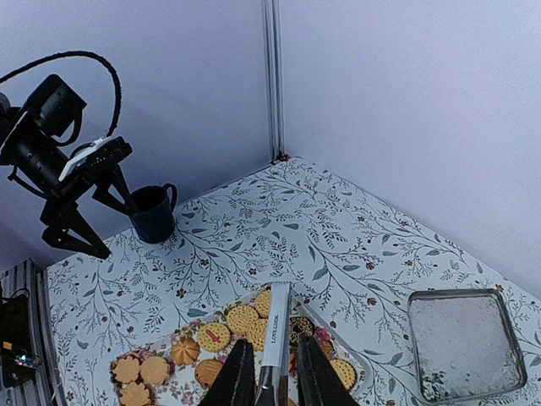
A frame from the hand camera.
Q: Which of the two, the spot at [275, 123] or the spot at [443, 35], is further from the camera?
A: spot at [275, 123]
Q: Taking the spot at [167, 393] as the reference, how far behind it is the spot at [286, 246] in depth in inches? No need to be exact.
A: 9
Q: Now find how far the spot at [286, 246] is from the spot at [273, 197]. Answer in inches. No need to be exact.
A: 6
Q: Not the pixel distance, the real one: how far is the spot at [443, 35] from the spot at [428, 209] in inches? No need to be exact.
A: 13
Q: Give me the depth of the spot at [428, 209]. Answer in inches. No need to be exact.
A: 21
Q: how far away is the spot at [273, 197] from the camera in this shot
Answer in inches. No need to be exact.
A: 25
Q: Would you say the spot at [310, 68] sits under 40 in away from the camera? True or false?
A: true
Q: Roughly how far is the spot at [275, 123] from the spot at [310, 68] in the actual scene in inches? No need to be exact.
A: 8
